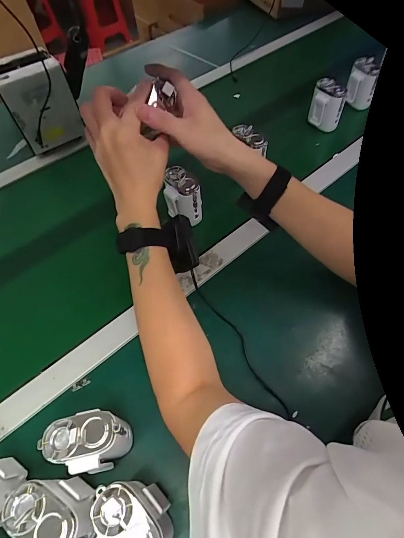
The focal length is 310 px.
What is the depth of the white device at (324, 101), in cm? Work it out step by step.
Endpoints: (333, 79), (320, 131)
Actual size ≈ 11.0 cm
Apparent size = sqrt((333 - 320)^2 + (131 - 79)^2) = 54 px
Distance from the camera = focal length * actual size / apparent size = 310 * 11.0 / 54 = 63.1 cm
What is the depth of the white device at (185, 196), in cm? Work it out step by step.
Endpoints: (183, 168), (191, 226)
Actual size ≈ 9.7 cm
Apparent size = sqrt((191 - 183)^2 + (226 - 168)^2) = 59 px
Distance from the camera = focal length * actual size / apparent size = 310 * 9.7 / 59 = 51.0 cm
